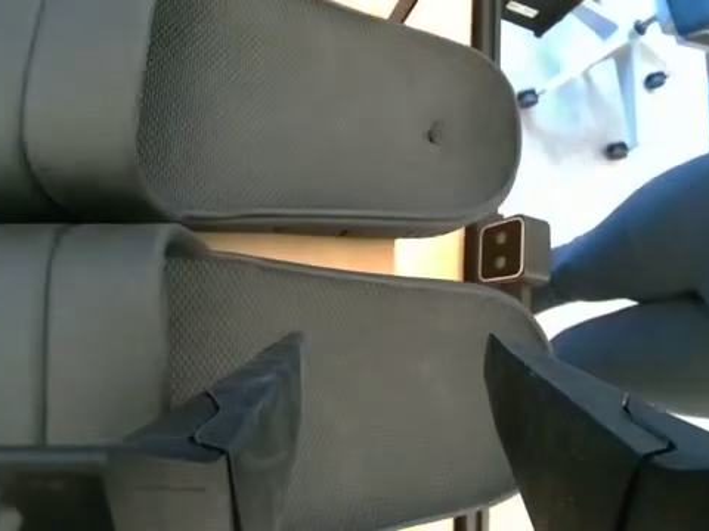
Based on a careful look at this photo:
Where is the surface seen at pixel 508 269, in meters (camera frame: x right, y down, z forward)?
(0.109, 0.003, 0.341)

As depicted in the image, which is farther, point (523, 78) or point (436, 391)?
point (523, 78)

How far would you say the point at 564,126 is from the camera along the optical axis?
1687mm

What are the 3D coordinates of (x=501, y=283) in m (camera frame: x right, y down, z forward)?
(0.106, 0.013, 0.349)

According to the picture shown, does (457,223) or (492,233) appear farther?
(492,233)

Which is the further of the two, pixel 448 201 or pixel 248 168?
pixel 448 201

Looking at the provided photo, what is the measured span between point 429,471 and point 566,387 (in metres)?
0.084

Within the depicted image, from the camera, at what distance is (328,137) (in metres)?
0.155

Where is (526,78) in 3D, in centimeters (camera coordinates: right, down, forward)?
(58.0, -63.2, 163.0)

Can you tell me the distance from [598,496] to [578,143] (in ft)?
6.107

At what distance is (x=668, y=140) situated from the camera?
74.95 inches

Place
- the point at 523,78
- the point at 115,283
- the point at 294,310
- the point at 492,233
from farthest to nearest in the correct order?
1. the point at 523,78
2. the point at 492,233
3. the point at 294,310
4. the point at 115,283

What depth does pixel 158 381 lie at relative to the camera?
114 mm

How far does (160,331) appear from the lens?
115 mm

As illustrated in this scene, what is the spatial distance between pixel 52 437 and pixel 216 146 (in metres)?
0.086

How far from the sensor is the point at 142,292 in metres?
0.114

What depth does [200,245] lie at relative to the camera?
0.434 ft

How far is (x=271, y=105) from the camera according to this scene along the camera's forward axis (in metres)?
0.149

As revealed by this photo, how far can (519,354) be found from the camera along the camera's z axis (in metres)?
0.089

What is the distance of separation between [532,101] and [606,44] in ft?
1.248

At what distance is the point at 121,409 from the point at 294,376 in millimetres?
49

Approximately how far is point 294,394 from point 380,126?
0.103 m

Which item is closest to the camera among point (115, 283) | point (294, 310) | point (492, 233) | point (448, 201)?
point (115, 283)
